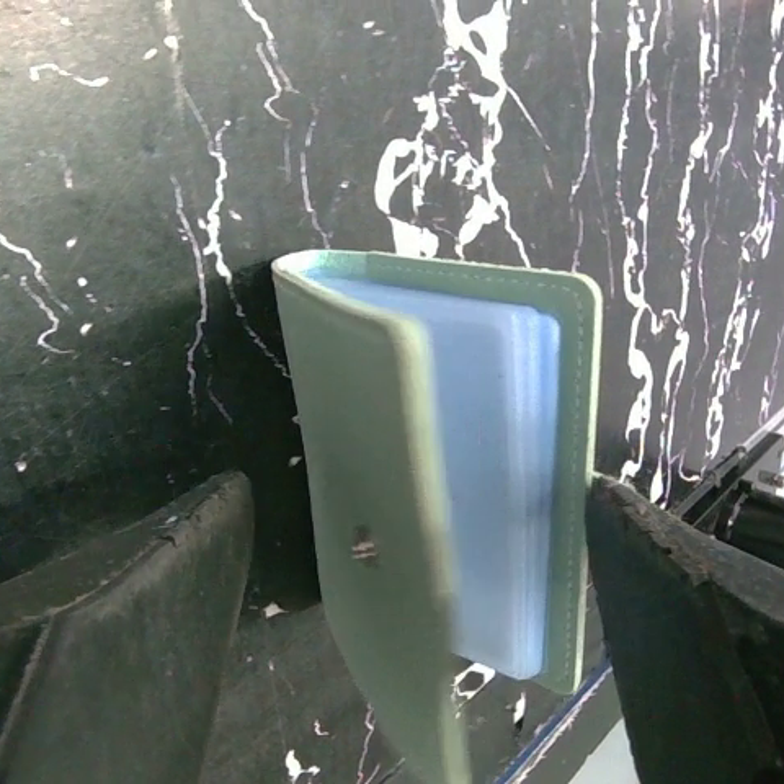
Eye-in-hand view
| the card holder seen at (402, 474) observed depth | 133 mm |
